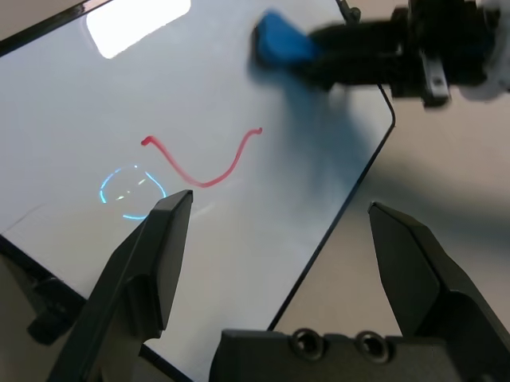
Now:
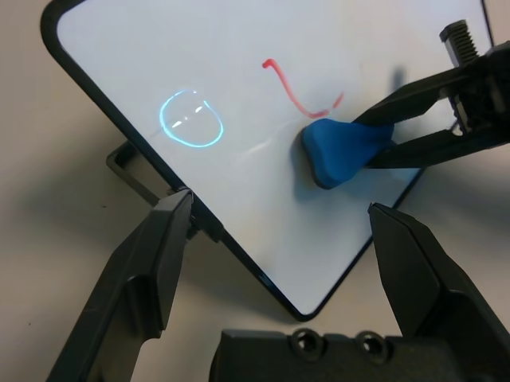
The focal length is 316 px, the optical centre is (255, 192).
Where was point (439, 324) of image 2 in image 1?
on the gripper
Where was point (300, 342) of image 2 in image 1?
on the gripper
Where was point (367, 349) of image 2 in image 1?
on the gripper
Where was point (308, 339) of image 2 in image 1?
on the gripper
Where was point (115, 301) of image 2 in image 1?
on the gripper
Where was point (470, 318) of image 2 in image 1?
on the gripper
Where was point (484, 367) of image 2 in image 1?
on the gripper
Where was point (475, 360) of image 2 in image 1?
on the gripper
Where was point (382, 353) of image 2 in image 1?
on the gripper
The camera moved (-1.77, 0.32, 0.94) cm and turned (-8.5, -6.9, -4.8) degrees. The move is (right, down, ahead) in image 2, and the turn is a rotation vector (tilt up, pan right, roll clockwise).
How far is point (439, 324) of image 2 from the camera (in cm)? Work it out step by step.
Match in image 1: it moves with the camera, so can't triangulate
Depth ≈ 8.2 cm
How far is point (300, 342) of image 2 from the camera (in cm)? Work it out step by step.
Match in image 1: it moves with the camera, so can't triangulate
Depth ≈ 6.1 cm
